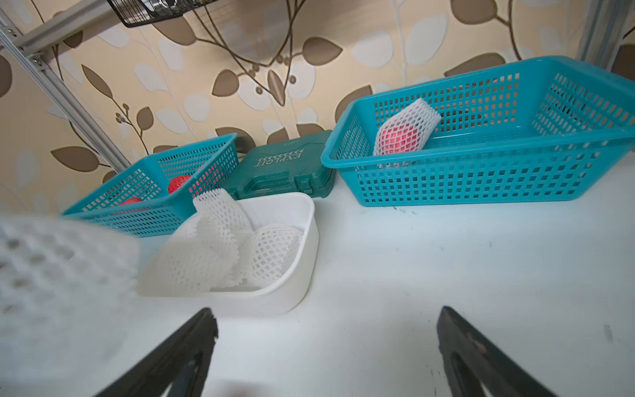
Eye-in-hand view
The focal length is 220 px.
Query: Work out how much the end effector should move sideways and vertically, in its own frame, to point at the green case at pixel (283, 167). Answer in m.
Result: left 0.085 meters; down 0.071 meters
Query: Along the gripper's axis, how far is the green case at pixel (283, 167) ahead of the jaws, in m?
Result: around 0.372 meters
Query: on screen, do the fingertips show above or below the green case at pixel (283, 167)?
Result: below
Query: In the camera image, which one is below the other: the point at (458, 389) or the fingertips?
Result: the point at (458, 389)
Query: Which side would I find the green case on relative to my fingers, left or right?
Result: left
